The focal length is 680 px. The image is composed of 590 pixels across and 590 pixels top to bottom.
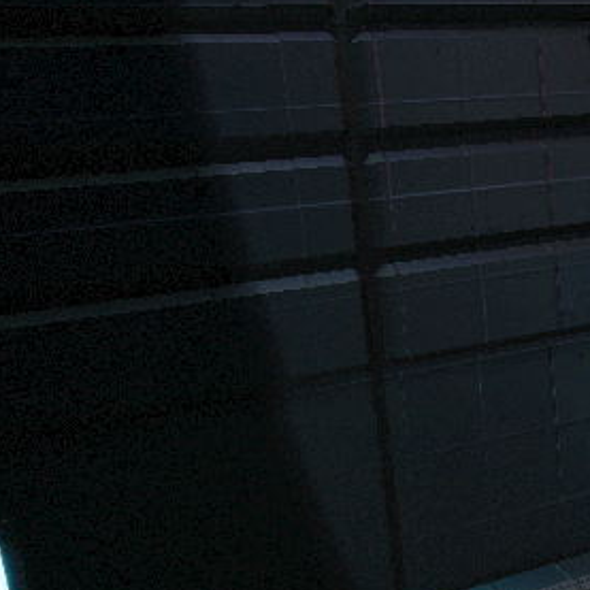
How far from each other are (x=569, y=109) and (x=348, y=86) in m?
1.97

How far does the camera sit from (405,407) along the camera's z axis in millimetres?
5845

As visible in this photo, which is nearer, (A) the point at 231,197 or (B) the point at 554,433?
(A) the point at 231,197

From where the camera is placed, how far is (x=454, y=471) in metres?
5.99

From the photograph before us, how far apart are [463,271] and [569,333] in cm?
127

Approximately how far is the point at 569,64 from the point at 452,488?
12.8 feet

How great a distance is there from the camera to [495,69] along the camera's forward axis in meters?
5.58

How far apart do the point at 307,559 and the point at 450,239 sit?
2.94 meters

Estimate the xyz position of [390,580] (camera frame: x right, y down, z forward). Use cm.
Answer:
(86, 251, 593)

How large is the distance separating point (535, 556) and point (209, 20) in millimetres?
5474

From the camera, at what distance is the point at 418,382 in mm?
5856

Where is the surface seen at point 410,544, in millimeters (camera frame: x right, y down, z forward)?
(1037, 2203, 5943)

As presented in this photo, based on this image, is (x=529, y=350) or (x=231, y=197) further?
(x=529, y=350)

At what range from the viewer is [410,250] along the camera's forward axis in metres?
5.59

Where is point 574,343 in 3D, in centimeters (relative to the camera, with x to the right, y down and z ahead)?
(264, 46, 617)

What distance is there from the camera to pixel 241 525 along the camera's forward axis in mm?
5603

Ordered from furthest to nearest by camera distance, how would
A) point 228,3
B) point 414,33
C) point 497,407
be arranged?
point 497,407 > point 414,33 > point 228,3

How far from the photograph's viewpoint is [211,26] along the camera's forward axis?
5.29 m

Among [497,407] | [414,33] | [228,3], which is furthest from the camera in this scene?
[497,407]

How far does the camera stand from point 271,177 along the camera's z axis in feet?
17.2

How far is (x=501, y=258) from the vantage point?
573 cm

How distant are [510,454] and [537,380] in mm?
734

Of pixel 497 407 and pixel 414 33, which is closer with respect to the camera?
pixel 414 33
